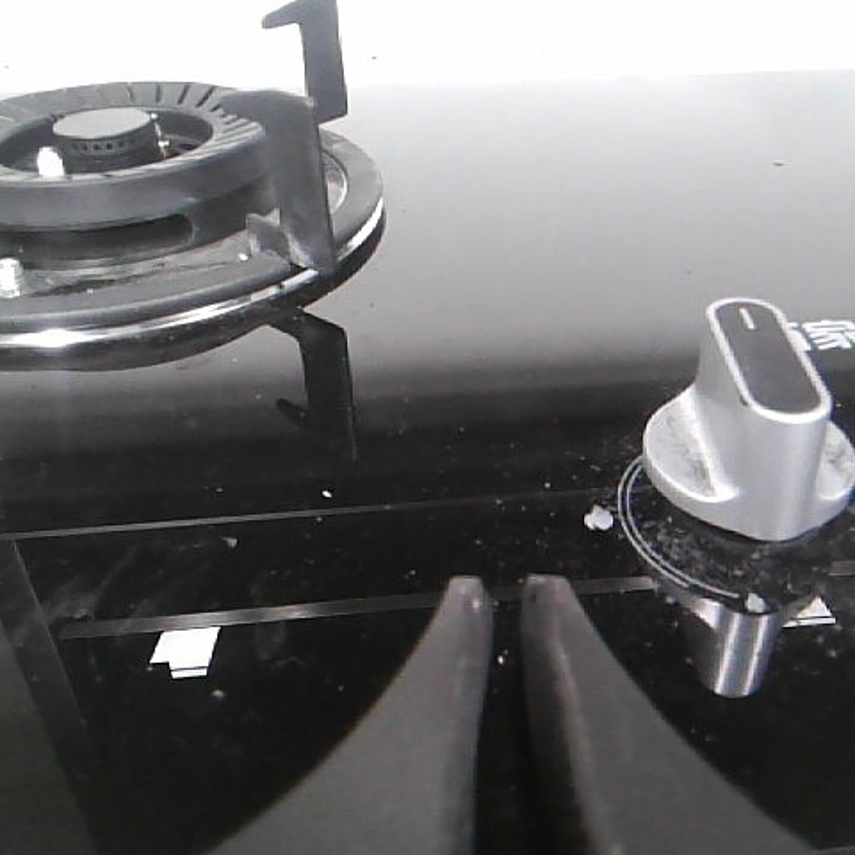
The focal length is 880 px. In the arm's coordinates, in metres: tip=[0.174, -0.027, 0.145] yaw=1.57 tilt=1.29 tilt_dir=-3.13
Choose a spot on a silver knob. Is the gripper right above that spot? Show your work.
Silver knob: pixel (749, 437)
Where the gripper would land: (508, 808)
Gap right in the picture ~ 0.046 m
Gap up in the picture ~ 0.054 m
Picture right, in the arm's axes = (cos(yaw), sin(yaw)) = (cos(1.57), sin(1.57)) = (0.001, 1.000)
Picture up, in the arm's axes = (-sin(yaw), cos(yaw)) = (-1.000, 0.001)
Move = gap right * picture right + gap up * picture up = 0.046 * (0.001, 1.000) + 0.054 * (-1.000, 0.001) = (-0.054, 0.046) m
Target = tip + move = (0.174, -0.027) + (-0.054, 0.046) = (0.120, 0.019) m
Length of the move = sqrt((-0.054)**2 + 0.046**2) = 0.071 m
Lined up (within 0.02 m)? 0.071 >= 0.02, so no
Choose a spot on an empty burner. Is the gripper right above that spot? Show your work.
Empty burner: pixel (109, 179)
Where the gripper would land: (508, 808)
Gap right in the picture ~ -0.129 m
Gap up in the picture ~ 0.199 m
Picture right, in the arm's axes = (cos(yaw), sin(yaw)) = (cos(1.57), sin(1.57)) = (0.001, 1.000)
Picture up, in the arm's axes = (-sin(yaw), cos(yaw)) = (-1.000, 0.001)
Move = gap right * picture right + gap up * picture up = -0.129 * (0.001, 1.000) + 0.199 * (-1.000, 0.001) = (-0.199, -0.129) m
Target = tip + move = (0.174, -0.027) + (-0.199, -0.129) = (-0.025, -0.156) m
Length of the move = sqrt((-0.199)**2 + (-0.129)**2) = 0.237 m
Lined up (within 0.02 m)? 0.237 >= 0.02, so no
